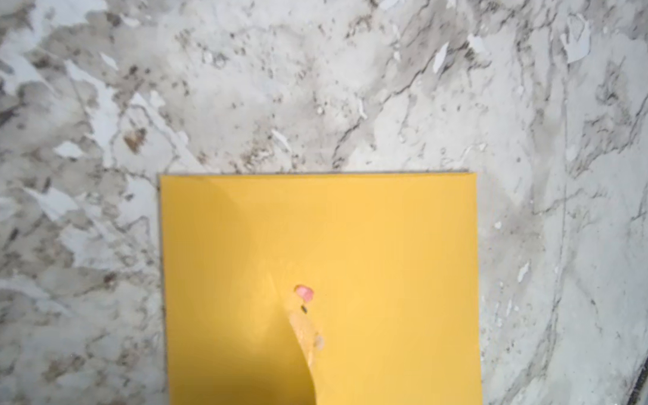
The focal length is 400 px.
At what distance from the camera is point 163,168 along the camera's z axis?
0.09m

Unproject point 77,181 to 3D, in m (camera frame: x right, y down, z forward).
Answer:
(-0.053, -0.004, 0.082)

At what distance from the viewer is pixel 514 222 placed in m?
0.17

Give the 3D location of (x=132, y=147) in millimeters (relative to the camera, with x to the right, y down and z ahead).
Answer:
(-44, -12, 89)

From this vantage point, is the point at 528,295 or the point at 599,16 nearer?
the point at 528,295

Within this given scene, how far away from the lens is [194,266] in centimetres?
9.5

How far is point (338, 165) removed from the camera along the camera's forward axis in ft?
0.39

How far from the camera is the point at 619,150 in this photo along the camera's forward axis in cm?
21.2

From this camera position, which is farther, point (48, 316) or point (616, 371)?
point (616, 371)

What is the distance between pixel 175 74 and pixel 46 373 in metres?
0.07

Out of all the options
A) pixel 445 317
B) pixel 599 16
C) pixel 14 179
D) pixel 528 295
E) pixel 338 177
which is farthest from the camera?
pixel 599 16

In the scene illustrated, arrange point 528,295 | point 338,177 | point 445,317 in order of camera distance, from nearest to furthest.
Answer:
point 338,177, point 445,317, point 528,295

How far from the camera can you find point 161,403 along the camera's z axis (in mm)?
92

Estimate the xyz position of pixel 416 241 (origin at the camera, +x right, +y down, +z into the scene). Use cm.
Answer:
(3.0, 1.2, 13.4)

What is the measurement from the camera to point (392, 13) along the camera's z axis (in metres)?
0.13

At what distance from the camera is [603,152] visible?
0.670 feet

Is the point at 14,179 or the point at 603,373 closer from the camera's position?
the point at 14,179

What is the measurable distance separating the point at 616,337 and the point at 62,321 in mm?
241

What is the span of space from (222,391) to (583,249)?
0.574 ft

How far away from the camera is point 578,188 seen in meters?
0.19

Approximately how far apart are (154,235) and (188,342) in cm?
2.5

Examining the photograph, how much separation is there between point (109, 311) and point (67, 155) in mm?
33

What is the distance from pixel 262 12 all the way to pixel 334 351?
9.0cm
